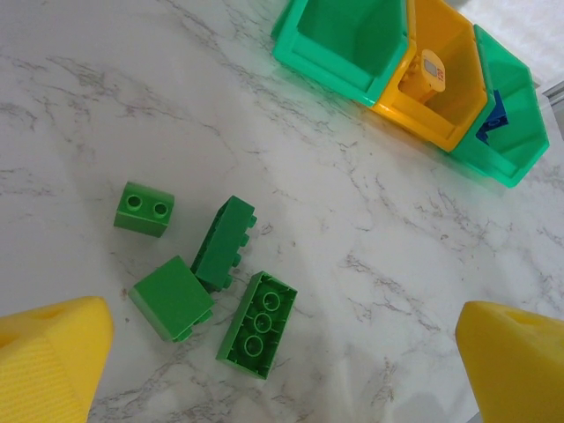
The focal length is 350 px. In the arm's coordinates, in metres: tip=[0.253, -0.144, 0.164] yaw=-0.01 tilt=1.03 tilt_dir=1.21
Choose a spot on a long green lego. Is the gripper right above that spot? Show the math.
Long green lego: pixel (218, 256)
Going straight down, the gripper lands at: (174, 339)
Gap right in the image: about 0.019 m
Gap up in the image: about 0.052 m
Image right, in the arm's axes = (cos(yaw), sin(yaw)) = (cos(-0.01), sin(-0.01)) = (1.000, -0.010)
Image up, in the arm's axes = (-sin(yaw), cos(yaw)) = (0.010, 1.000)
Move = gap right * image right + gap up * image up = 0.019 * (1.000, -0.010) + 0.052 * (0.010, 1.000) = (0.020, 0.052) m
Target = tip + move = (0.253, -0.144) + (0.020, 0.052) = (0.273, -0.092) m
Length of the move = sqrt(0.020^2 + 0.052^2) = 0.056 m
Lined up (within 0.02 m)? 0.056 >= 0.02, so no
